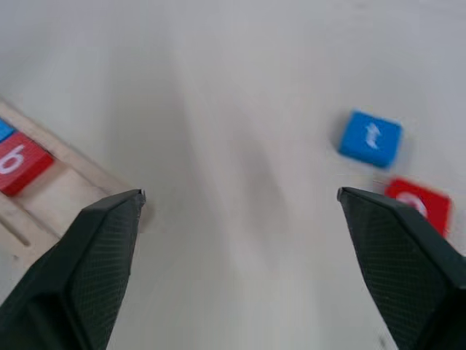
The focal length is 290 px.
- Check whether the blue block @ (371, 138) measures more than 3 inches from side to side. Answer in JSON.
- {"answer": false}
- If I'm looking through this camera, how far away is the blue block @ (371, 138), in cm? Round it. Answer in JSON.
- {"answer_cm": 18}
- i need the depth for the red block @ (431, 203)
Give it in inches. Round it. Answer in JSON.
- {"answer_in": 6}
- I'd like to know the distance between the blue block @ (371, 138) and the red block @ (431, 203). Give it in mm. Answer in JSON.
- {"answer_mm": 50}
